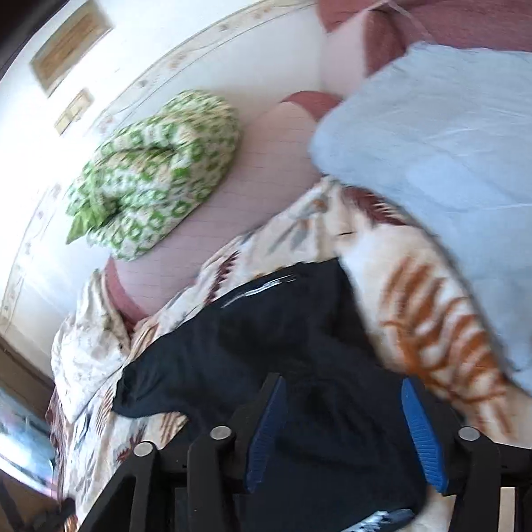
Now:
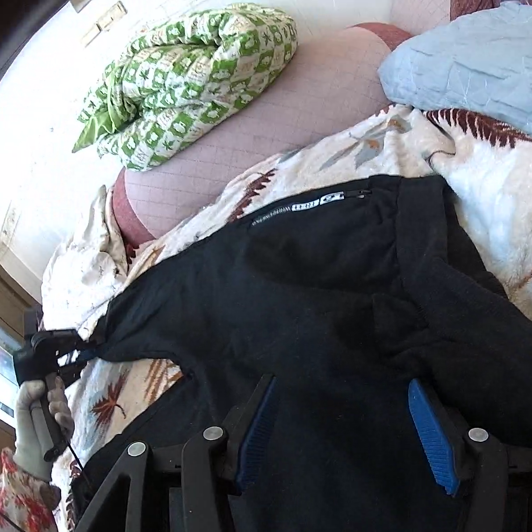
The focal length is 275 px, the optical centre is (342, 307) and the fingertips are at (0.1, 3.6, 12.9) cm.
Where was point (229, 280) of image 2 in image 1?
[210, 350]
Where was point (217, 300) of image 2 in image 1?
[204, 365]
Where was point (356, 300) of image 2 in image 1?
[282, 361]
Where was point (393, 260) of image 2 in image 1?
[305, 329]
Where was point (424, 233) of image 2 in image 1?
[323, 306]
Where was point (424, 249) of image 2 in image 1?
[322, 319]
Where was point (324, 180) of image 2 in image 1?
[269, 264]
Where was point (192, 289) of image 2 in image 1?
[187, 358]
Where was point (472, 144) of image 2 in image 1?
[364, 223]
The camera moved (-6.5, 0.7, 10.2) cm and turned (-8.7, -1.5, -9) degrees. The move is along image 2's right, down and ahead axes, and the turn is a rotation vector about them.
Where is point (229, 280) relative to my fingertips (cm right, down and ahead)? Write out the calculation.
Same point in image 1: (210, 350)
Lens distortion: too large to triangulate
Depth by eye ≈ 23.4 cm
Right of the camera ≈ -10.2 cm
Down from the camera ≈ -2.5 cm
From the fingertips = (right, down, depth) − fingertips = (-10.2, -2.5, 23.4) − (0.1, 3.6, 12.9) = (-10.3, -6.1, 10.5) cm
Would closing now pinch that exact spot? no
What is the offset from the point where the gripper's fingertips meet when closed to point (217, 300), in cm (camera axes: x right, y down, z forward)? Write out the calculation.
Same point in image 1: (204, 365)
Lens distortion: too large to triangulate
Depth by eye ≈ 23.3 cm
Right of the camera ≈ -11.4 cm
Down from the camera ≈ -0.6 cm
From the fingertips = (right, down, depth) − fingertips = (-11.4, -0.6, 23.3) − (0.1, 3.6, 12.9) = (-11.5, -4.2, 10.4) cm
Would closing now pinch that exact spot? no
